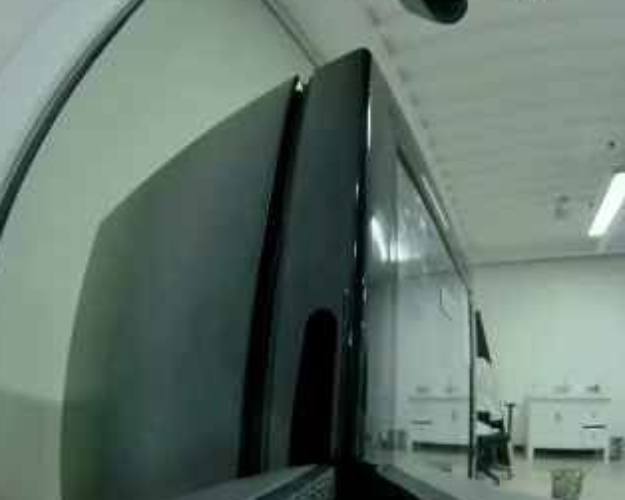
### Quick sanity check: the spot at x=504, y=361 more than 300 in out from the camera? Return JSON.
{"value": false}

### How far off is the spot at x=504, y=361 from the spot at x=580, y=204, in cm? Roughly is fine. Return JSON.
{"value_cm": 233}

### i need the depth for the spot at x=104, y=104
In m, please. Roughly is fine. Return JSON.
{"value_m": 0.76}

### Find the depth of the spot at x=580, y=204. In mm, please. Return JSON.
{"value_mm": 2884}

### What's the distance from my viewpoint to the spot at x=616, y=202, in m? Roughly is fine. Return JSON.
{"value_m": 2.23}

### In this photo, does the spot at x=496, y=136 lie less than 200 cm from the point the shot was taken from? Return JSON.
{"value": false}

